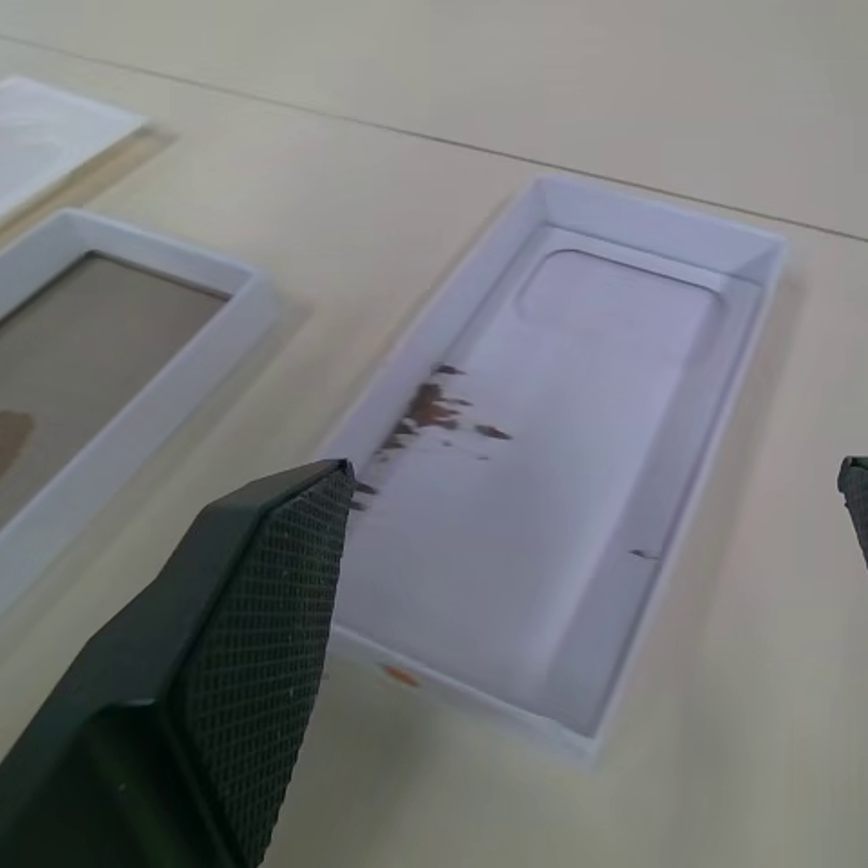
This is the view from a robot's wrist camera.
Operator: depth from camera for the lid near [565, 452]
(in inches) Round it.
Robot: 9
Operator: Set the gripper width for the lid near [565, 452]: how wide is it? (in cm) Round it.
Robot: 10
